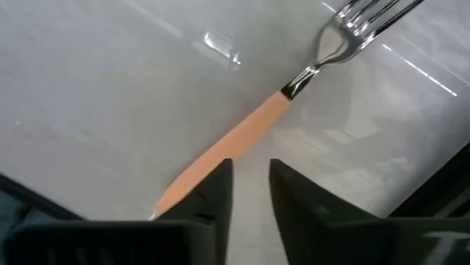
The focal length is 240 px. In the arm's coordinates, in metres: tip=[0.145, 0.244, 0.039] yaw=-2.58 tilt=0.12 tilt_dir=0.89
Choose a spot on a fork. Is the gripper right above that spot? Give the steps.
Fork: pixel (250, 132)
Spot straight below the gripper: (258, 134)
Offset right in the image ≈ -0.005 m
Offset up in the image ≈ 0.001 m
Image right, in the arm's axes = (cos(yaw), sin(yaw)) = (cos(-2.58), sin(-2.58)) = (-0.846, -0.533)
Image up, in the arm's axes = (-sin(yaw), cos(yaw)) = (0.533, -0.846)
Move = offset right × image right + offset up × image up = -0.005 × (-0.846, -0.533) + 0.001 × (0.533, -0.846) = (0.005, 0.002) m
New position = tip + move = (0.145, 0.244) + (0.005, 0.002) = (0.150, 0.246) m
Distance to move = √(0.005² + 0.002²) = 0.005 m
Lined up (within 0.02 m)? 0.005 < 0.02, so yes
